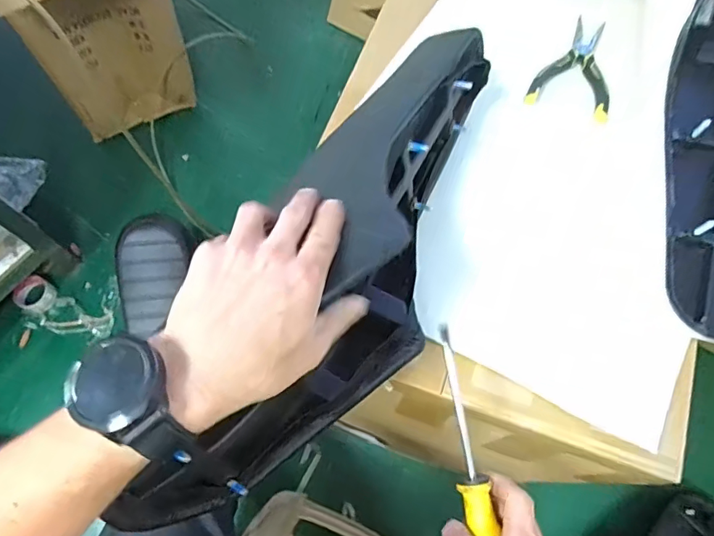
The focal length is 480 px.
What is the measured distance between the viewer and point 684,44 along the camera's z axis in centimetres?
52.0

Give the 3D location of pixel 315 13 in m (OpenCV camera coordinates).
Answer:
(-0.142, -0.816, 1.576)

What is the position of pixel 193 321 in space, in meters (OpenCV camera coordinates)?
(-0.090, 0.030, 0.254)

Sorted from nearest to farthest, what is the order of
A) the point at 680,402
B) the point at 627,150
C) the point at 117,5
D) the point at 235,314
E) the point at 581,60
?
the point at 235,314
the point at 680,402
the point at 627,150
the point at 581,60
the point at 117,5

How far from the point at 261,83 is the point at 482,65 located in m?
1.124

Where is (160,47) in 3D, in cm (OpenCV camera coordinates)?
(-50.5, -55.8, 121.6)

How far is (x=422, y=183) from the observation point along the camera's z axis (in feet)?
1.751

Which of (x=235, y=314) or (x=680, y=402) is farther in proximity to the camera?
(x=680, y=402)

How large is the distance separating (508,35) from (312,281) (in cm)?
50.7

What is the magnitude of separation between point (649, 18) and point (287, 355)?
666mm

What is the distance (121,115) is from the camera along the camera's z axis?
4.293ft

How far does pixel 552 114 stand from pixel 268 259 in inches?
18.29

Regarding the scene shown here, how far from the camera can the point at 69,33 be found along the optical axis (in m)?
1.074

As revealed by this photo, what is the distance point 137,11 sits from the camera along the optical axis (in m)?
1.090

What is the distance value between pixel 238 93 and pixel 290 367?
1384mm

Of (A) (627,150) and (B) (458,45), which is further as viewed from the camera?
(A) (627,150)

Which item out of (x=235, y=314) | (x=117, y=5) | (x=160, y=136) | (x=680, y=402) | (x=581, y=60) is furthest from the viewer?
(x=160, y=136)

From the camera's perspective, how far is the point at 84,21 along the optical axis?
42.31 inches

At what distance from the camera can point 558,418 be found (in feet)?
1.511

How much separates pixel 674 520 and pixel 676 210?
761 mm

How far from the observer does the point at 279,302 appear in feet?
0.865

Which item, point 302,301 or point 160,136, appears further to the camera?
point 160,136

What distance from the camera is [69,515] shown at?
0.214 m
